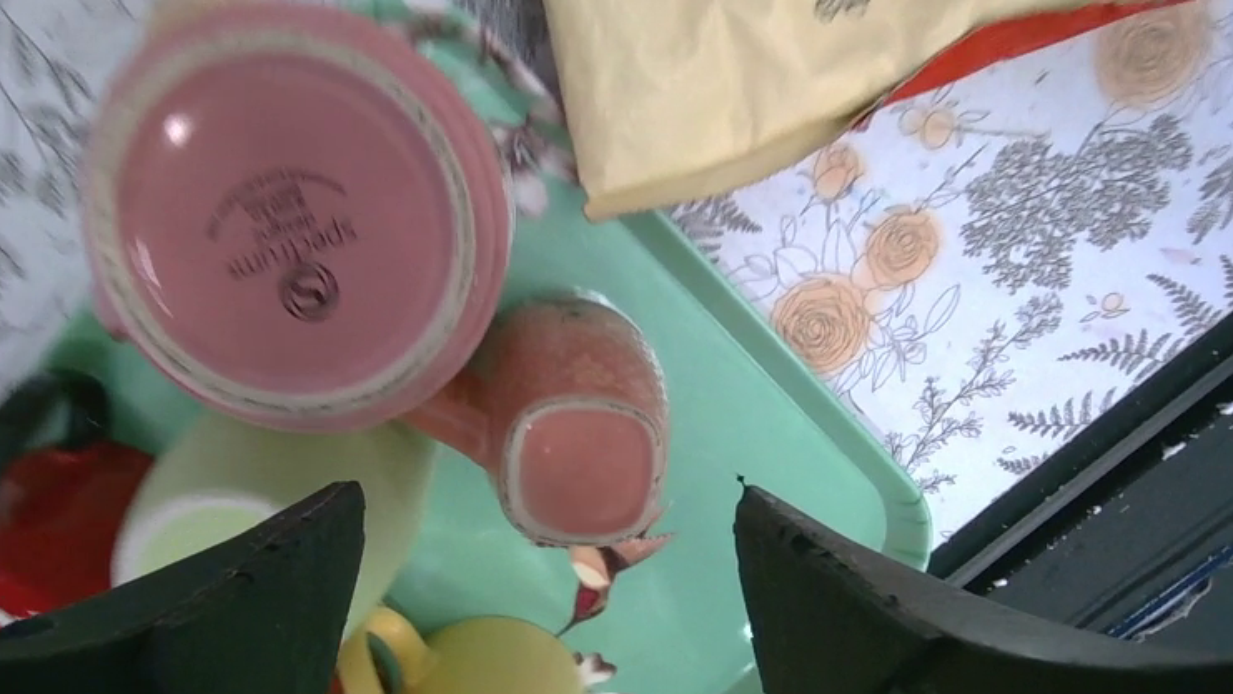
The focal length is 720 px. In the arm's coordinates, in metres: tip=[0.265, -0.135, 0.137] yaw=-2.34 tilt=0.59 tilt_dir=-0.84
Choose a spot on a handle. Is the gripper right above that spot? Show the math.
Handle: pixel (54, 386)
Spot straight below the gripper: (538, 440)
Error right in the image ≈ -0.159 m
Error up in the image ≈ 0.000 m
Image right, in the arm's axes = (cos(yaw), sin(yaw)) = (cos(-2.34), sin(-2.34)) = (-0.696, -0.718)
Image up, in the arm's axes = (-sin(yaw), cos(yaw)) = (0.718, -0.696)
Move = error right × image right + error up × image up = -0.159 × (-0.696, -0.718) + 0.000 × (0.718, -0.696) = (0.111, 0.114) m
Target = tip + move = (0.265, -0.135) + (0.111, 0.114) = (0.376, -0.021) m
Distance to move = √(0.111² + 0.114²) = 0.159 m
Lined up (within 0.02 m)? 0.159 ≥ 0.02, so no
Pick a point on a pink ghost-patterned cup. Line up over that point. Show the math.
Pink ghost-patterned cup: pixel (553, 411)
Spot straight below the gripper: (538, 440)
Error right in the image ≈ 0.004 m
Error up in the image ≈ 0.008 m
Image right, in the arm's axes = (cos(yaw), sin(yaw)) = (cos(-2.34), sin(-2.34)) = (-0.696, -0.718)
Image up, in the arm's axes = (-sin(yaw), cos(yaw)) = (0.718, -0.696)
Move = error right × image right + error up × image up = 0.004 × (-0.696, -0.718) + 0.008 × (0.718, -0.696) = (0.003, -0.008) m
Target = tip + move = (0.265, -0.135) + (0.003, -0.008) = (0.268, -0.143) m
Distance to move = √(0.003² + (-0.008)²) = 0.009 m
Lined up before moving (within 0.02 m)? 0.009 < 0.02, so yes
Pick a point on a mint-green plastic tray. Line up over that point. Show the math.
Mint-green plastic tray: pixel (764, 428)
Spot straight below the gripper: (538, 440)
Error right in the image ≈ 0.091 m
Error up in the image ≈ -0.027 m
Image right, in the arm's axes = (cos(yaw), sin(yaw)) = (cos(-2.34), sin(-2.34)) = (-0.696, -0.718)
Image up, in the arm's axes = (-sin(yaw), cos(yaw)) = (0.718, -0.696)
Move = error right × image right + error up × image up = 0.091 × (-0.696, -0.718) + (-0.027) × (0.718, -0.696) = (-0.083, -0.047) m
Target = tip + move = (0.265, -0.135) + (-0.083, -0.047) = (0.182, -0.182) m
Distance to move = √((-0.083)² + (-0.047)²) = 0.095 m
Lined up before moving (within 0.02 m)? 0.095 ≥ 0.02, so no
